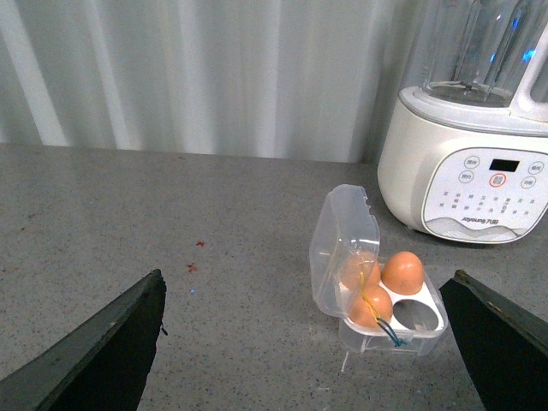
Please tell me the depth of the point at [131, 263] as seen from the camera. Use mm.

Close to 414 mm.

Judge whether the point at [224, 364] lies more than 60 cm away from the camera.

No

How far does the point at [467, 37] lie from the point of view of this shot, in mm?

Close to 462 mm.

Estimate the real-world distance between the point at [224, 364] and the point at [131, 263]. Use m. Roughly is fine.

It's about 0.18 m.

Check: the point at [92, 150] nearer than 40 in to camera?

Yes

